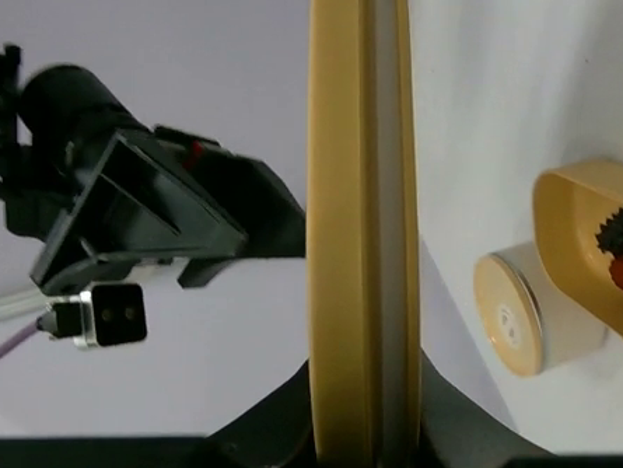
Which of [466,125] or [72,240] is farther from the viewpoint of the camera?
[466,125]

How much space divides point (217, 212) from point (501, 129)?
0.37 m

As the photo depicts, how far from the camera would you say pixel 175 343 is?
34.03 inches

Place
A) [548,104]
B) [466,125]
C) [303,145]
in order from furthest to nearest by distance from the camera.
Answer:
[303,145], [466,125], [548,104]

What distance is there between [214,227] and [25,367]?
2.427 ft

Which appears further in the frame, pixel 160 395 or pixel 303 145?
pixel 303 145

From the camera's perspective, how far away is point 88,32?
2.227 feet

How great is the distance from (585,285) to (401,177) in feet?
1.26

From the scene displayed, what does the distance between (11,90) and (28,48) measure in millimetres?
371

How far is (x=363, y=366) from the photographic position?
73 mm

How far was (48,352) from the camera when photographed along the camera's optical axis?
2.854 feet

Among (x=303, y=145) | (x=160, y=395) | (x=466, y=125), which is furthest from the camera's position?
(x=303, y=145)

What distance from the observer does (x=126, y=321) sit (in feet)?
1.23

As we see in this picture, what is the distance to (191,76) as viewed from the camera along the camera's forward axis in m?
0.75

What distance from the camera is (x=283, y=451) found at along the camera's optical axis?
0.07 metres

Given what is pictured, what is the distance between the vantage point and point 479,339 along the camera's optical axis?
78.6cm

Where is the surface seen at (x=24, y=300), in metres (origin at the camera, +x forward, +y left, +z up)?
(0.819, 0.409, -0.097)

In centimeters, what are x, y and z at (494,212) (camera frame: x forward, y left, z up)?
(60.2, -20.7, 2.5)

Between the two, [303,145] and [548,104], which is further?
[303,145]

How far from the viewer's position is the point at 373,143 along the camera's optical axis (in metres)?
0.07

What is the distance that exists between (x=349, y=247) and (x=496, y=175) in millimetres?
540

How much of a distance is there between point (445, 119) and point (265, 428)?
2.087 feet

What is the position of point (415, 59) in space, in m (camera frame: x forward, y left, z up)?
(0.723, -0.137, 0.227)
